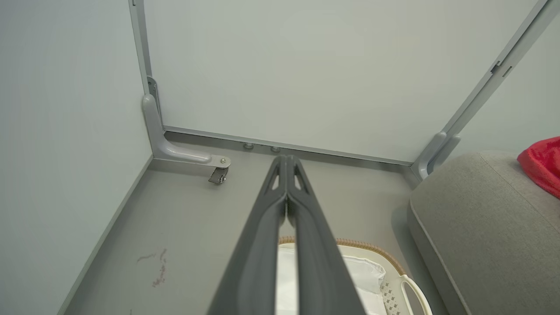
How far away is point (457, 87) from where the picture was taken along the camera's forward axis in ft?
2.11

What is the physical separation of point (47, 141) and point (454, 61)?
0.90 meters

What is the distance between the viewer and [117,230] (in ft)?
1.59

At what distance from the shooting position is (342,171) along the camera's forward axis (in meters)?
0.83

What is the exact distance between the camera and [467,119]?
0.72m

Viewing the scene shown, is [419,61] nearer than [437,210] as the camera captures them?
No

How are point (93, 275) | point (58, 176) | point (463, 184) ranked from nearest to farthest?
point (58, 176)
point (93, 275)
point (463, 184)

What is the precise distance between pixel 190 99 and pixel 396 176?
0.83m

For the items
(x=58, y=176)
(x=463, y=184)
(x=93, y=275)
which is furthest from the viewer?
(x=463, y=184)

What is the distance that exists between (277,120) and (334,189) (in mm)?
315

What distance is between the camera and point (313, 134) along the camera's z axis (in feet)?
2.39

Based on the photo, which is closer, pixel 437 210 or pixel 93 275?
pixel 93 275

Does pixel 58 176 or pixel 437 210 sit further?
pixel 437 210

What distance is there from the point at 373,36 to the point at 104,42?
1.887ft

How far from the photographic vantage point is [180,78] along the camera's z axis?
579 mm

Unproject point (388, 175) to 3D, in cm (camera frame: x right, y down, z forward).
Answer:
(44.3, 10.6, 86.9)

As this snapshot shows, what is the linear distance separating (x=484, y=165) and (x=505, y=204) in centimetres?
9.9

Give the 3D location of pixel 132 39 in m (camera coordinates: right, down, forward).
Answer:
(-0.287, -0.213, 0.393)

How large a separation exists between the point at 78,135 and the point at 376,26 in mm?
653

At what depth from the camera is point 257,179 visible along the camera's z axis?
700 millimetres

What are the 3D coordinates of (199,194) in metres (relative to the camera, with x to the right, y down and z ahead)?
(-0.237, 0.128, 0.610)

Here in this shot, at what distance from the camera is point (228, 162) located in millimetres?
627

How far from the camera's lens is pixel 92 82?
1.021ft
